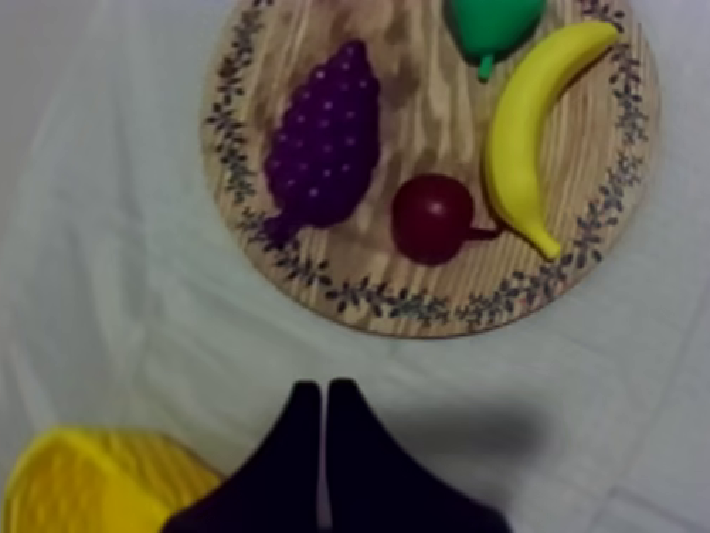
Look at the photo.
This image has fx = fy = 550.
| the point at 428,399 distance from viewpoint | 35.6 cm |
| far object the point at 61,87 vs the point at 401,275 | the point at 61,87 |
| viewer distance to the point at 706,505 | 29.2 cm |
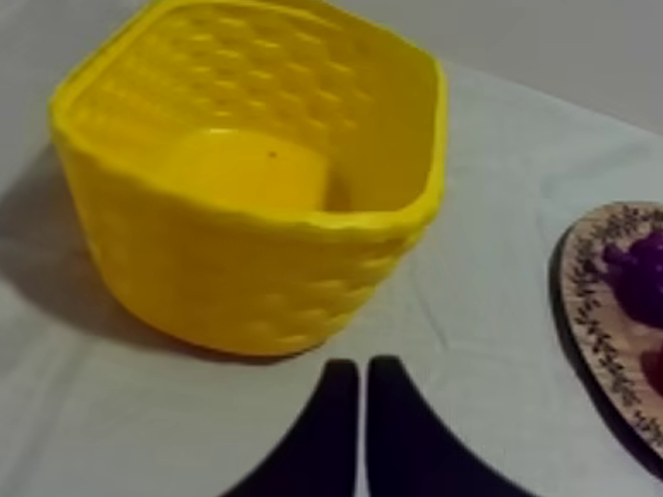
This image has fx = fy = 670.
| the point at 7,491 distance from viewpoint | 25.9 cm |
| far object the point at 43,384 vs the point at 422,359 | the point at 422,359 |
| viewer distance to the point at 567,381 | 38.2 cm |
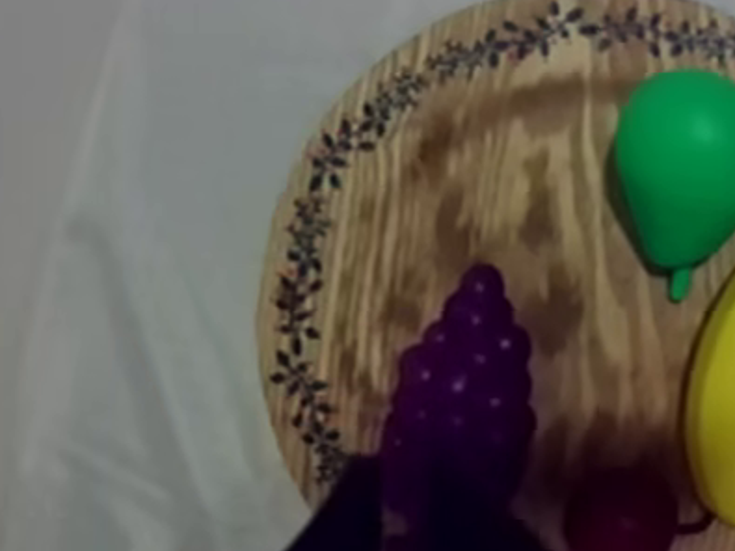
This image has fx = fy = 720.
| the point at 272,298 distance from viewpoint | 38.3 cm |
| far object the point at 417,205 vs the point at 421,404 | the point at 417,205 |
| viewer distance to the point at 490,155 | 35.1 cm |
